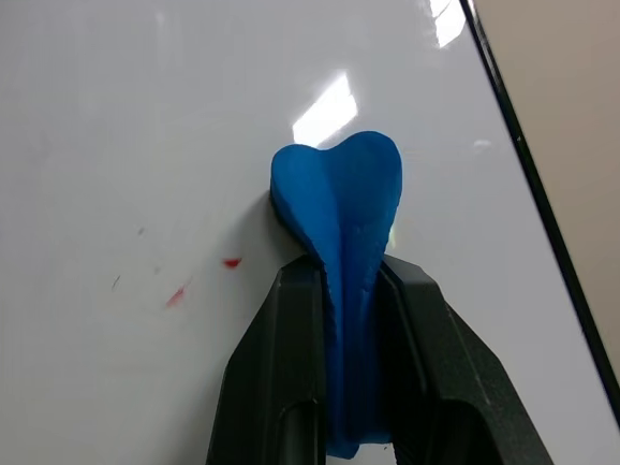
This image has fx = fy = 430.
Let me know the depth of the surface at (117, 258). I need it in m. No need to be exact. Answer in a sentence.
Its depth is about 0.10 m.
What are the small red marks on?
The small red marks are on the shiny white surface.
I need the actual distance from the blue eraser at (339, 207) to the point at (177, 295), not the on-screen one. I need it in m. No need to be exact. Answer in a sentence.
My estimate is 0.04 m.
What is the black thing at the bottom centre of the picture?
It is a gripper with two jaws.
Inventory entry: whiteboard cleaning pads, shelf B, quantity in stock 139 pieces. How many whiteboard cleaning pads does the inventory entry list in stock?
139 pieces
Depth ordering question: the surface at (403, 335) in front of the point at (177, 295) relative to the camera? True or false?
true
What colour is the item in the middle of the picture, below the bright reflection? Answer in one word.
Blue
